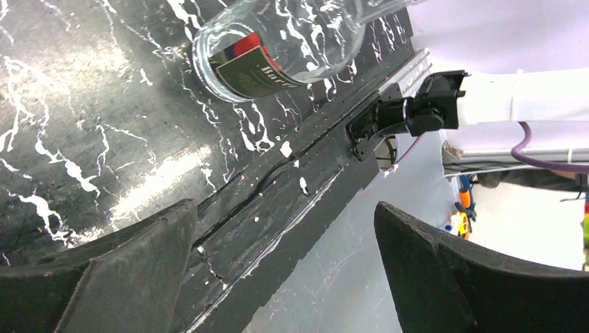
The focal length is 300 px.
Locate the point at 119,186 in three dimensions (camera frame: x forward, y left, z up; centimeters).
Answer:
(26.1, 14.8, -1.5)

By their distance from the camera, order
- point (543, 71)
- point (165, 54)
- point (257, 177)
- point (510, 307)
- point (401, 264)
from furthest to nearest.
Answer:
1. point (543, 71)
2. point (257, 177)
3. point (165, 54)
4. point (401, 264)
5. point (510, 307)

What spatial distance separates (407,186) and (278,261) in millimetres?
378

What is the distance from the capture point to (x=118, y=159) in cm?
26.1

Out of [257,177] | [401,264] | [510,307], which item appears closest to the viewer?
[510,307]

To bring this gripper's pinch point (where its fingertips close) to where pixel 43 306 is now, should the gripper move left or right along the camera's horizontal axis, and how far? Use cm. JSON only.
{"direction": "left", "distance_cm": 4.5}

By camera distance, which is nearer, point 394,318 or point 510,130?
point 394,318

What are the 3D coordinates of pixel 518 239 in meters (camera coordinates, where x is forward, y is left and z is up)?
(2.092, -1.619, -0.496)

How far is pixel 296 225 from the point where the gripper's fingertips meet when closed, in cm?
26.6

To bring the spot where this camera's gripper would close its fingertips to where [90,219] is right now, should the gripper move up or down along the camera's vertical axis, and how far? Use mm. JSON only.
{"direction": "down", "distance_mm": 24}

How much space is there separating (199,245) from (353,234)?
275 mm

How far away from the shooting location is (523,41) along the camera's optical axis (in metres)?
0.589

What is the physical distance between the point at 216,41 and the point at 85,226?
19.4 centimetres

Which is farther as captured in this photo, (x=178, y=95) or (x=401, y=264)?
(x=178, y=95)

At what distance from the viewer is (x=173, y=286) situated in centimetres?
12.0

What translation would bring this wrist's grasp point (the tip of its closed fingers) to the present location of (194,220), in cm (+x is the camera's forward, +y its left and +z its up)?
(-0.2, 4.4, -0.7)

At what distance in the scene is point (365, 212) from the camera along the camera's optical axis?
0.528 metres

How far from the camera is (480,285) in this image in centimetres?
6.7

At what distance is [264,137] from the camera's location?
37.4 centimetres

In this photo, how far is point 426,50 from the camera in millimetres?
710

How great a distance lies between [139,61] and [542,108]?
1.527 feet

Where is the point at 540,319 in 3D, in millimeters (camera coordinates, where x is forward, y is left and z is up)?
(55, -47, -28)

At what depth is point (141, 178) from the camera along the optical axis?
0.273 meters

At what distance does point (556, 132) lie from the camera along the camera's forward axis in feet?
2.102

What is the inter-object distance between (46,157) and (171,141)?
0.324 feet

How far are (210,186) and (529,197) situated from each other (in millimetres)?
2443

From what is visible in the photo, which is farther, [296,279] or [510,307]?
[296,279]
